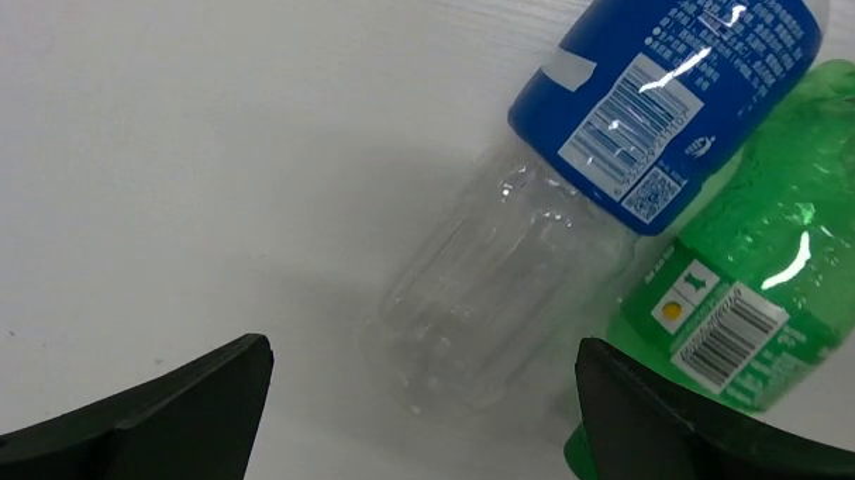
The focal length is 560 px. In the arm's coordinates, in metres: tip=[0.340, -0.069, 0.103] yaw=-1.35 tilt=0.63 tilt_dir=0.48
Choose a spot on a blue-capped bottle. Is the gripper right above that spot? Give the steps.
Blue-capped bottle: pixel (699, 34)
Where the gripper would land: (468, 269)
Error right in the picture ≈ 0.067 m
Error up in the picture ≈ 0.080 m
Picture right, in the arm's axes = (cos(yaw), sin(yaw)) = (cos(-1.35), sin(-1.35)) = (0.219, -0.976)
Picture up, in the arm's axes = (-sin(yaw), cos(yaw)) = (0.976, 0.219)
Move = error right × picture right + error up × picture up = 0.067 × (0.219, -0.976) + 0.080 × (0.976, 0.219) = (0.093, -0.048) m
Goal = tip + move = (0.340, -0.069) + (0.093, -0.048) = (0.433, -0.117) m
Distance to move = √(0.093² + (-0.048)²) = 0.105 m
Lined up (within 0.02 m)? 0.105 ≥ 0.02, so no
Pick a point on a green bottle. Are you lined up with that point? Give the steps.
Green bottle: pixel (775, 273)
Where the gripper would land: (468, 269)
Error right in the picture ≈ 0.096 m
Error up in the picture ≈ 0.018 m
Picture right, in the arm's axes = (cos(yaw), sin(yaw)) = (cos(-1.35), sin(-1.35)) = (0.219, -0.976)
Picture up, in the arm's axes = (-sin(yaw), cos(yaw)) = (0.976, 0.219)
Move = error right × picture right + error up × picture up = 0.096 × (0.219, -0.976) + 0.018 × (0.976, 0.219) = (0.039, -0.090) m
Goal = tip + move = (0.340, -0.069) + (0.039, -0.090) = (0.379, -0.159) m
Distance to move = √(0.039² + (-0.090)²) = 0.098 m
Lined up (within 0.02 m)? 0.098 ≥ 0.02, so no
